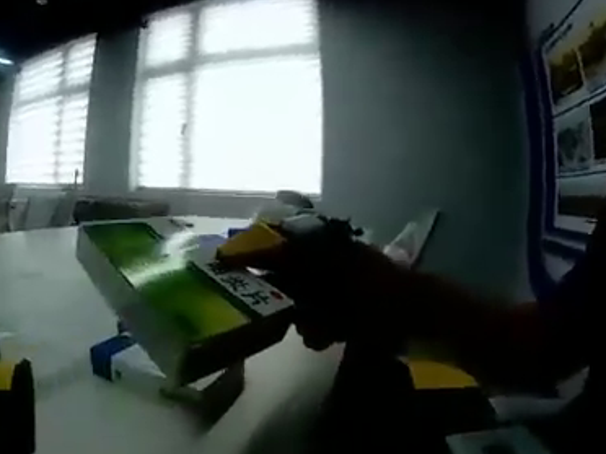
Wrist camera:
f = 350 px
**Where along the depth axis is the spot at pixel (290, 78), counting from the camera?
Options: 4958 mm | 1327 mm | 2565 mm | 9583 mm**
2565 mm

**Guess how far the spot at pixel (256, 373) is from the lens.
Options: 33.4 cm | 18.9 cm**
33.4 cm

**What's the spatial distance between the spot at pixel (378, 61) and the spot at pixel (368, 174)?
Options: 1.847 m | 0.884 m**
0.884 m

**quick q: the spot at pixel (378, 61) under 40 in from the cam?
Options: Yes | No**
No

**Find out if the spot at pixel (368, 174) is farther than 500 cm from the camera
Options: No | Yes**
No

